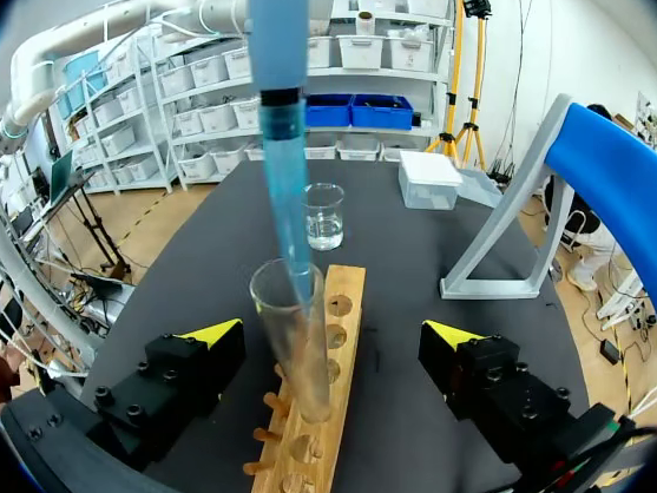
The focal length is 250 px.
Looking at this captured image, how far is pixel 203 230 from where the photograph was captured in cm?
43.2

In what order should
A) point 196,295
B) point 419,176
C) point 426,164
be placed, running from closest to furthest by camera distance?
point 196,295 < point 419,176 < point 426,164

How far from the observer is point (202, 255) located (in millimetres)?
382

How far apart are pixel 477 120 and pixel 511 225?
80.80 inches

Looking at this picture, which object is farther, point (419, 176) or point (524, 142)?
point (524, 142)

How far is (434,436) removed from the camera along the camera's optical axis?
0.17m

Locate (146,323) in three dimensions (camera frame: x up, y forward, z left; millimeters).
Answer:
(-115, 279, 264)

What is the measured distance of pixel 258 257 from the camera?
14.71 inches

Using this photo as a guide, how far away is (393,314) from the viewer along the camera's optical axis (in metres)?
0.29

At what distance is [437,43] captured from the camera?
4.387ft

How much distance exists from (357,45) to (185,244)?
1474 mm

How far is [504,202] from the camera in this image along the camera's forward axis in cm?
20.3

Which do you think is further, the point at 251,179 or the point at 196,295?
the point at 251,179

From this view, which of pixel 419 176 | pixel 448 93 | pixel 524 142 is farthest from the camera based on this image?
pixel 524 142

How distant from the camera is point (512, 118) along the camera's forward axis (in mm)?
1642

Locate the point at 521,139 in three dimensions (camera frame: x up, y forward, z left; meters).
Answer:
(1.052, 1.766, -1.945)

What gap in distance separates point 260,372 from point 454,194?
0.42 meters

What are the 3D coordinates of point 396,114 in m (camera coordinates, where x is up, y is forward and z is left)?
(0.867, 1.440, -0.451)

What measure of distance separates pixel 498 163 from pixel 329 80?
1835 mm

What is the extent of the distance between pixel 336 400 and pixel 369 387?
0.315ft

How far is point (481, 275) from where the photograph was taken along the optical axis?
318 mm

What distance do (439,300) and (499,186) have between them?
7.706ft

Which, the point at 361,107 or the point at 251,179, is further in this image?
the point at 361,107
